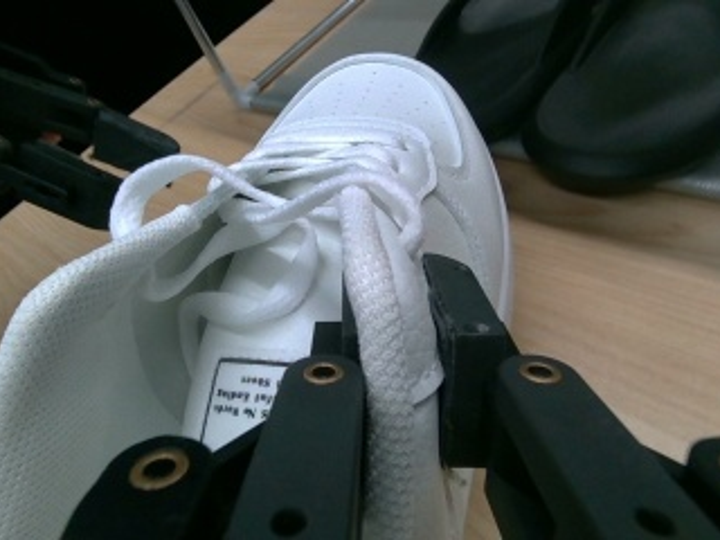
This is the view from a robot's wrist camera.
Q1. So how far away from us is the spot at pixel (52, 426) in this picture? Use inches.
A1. 3.3 in

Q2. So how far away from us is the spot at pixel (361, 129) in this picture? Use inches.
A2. 6.4 in

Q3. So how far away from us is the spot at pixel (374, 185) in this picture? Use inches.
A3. 4.8 in

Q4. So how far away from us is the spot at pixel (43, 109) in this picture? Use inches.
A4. 8.7 in

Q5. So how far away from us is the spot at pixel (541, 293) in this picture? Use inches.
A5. 8.7 in

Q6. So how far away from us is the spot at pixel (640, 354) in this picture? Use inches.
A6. 7.5 in

